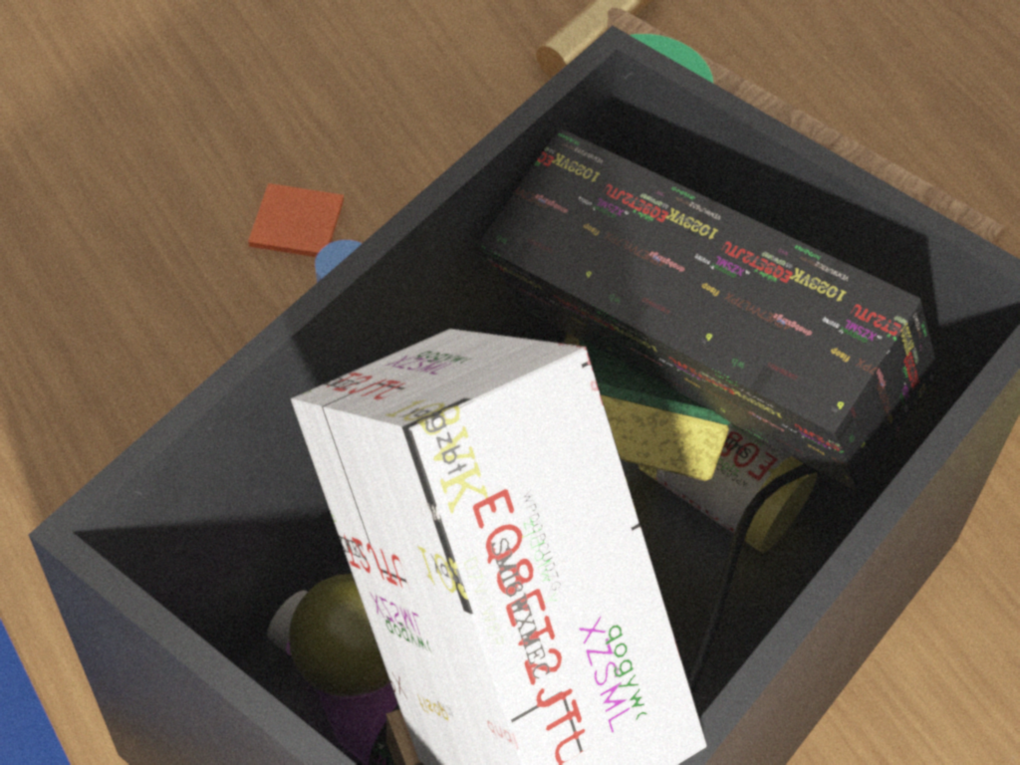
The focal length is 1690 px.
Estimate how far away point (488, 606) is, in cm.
56.9
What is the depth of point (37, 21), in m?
1.140
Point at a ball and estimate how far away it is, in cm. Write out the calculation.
Position in the image: (337, 640)
Edge pixels: (312, 588), (351, 698)
Span in pixels = √((351 - 312)² + (698 - 588)²) = 117 px
Actual span ≈ 5.3 cm
Depth = focal length × actual span / span in pixels = 1690 × 5.3 / 117 = 76.6 cm
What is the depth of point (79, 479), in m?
0.934
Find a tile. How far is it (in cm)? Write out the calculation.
Position in the image: (296, 220)
Edge pixels: (257, 214), (335, 226)
Span in pixels = √((335 - 257)² + (226 - 214)²) = 79 px
Actual span ≈ 4.9 cm
Depth = focal length × actual span / span in pixels = 1690 × 4.9 / 79 = 104.8 cm
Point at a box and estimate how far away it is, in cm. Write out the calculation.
Position in the image: (715, 306)
Edge pixels: (515, 191), (912, 408)
Span in pixels = √((912 - 515)² + (408 - 191)²) = 452 px
Actual span ≈ 21.1 cm
Depth = focal length × actual span / span in pixels = 1690 × 21.1 / 452 = 78.9 cm
